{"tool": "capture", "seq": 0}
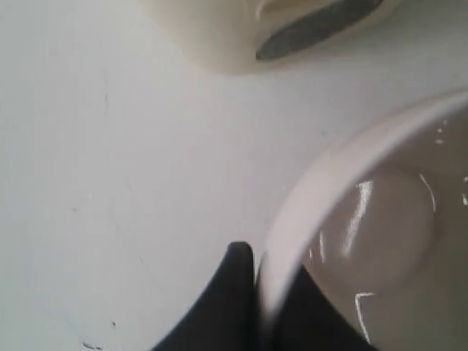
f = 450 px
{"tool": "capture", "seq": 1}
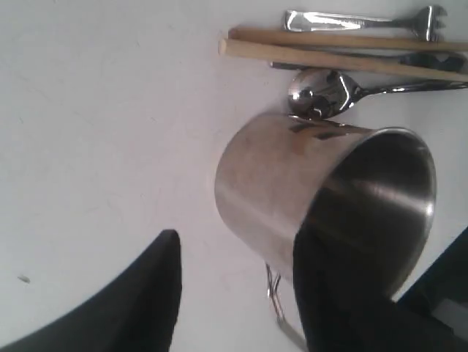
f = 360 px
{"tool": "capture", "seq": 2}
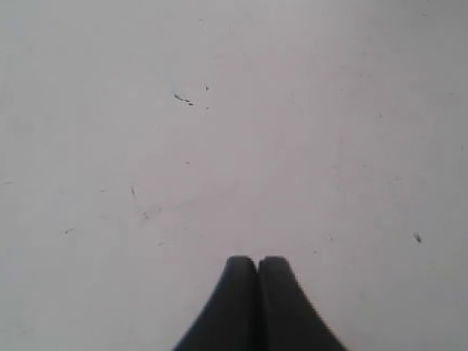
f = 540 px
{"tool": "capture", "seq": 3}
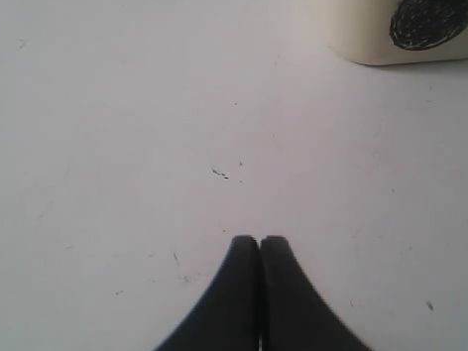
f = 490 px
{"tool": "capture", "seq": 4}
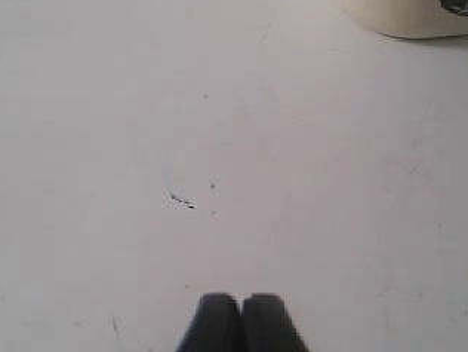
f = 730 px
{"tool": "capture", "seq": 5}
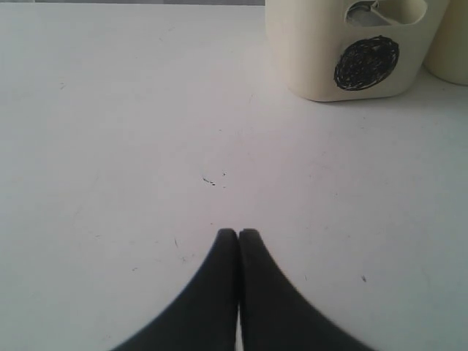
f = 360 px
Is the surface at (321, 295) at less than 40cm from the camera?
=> Yes
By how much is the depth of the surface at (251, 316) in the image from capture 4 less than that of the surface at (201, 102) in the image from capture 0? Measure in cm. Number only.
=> 17.5
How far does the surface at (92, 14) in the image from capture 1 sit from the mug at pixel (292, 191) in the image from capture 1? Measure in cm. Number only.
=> 11.2
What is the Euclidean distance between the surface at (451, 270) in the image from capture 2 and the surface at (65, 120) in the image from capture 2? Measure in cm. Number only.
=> 21.4
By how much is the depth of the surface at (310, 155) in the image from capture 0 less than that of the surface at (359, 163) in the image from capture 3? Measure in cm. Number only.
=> 5.0
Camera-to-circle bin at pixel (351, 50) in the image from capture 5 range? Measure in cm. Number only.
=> 36.2
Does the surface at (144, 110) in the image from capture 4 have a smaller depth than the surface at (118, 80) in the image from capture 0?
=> No
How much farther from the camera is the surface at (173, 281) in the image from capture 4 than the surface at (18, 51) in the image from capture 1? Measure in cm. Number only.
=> 15.0
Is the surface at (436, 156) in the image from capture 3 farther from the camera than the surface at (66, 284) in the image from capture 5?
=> Yes
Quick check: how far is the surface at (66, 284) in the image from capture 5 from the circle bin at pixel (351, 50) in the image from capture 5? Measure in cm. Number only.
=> 32.4
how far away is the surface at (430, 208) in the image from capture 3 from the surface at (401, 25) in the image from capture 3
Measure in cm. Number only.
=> 15.4
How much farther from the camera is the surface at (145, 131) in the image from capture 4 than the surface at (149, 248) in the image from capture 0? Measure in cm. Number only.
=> 8.5
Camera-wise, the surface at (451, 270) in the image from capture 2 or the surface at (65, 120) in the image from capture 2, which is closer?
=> surface at (451, 270) in the image from capture 2
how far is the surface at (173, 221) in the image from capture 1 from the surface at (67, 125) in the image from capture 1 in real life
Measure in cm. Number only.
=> 7.0
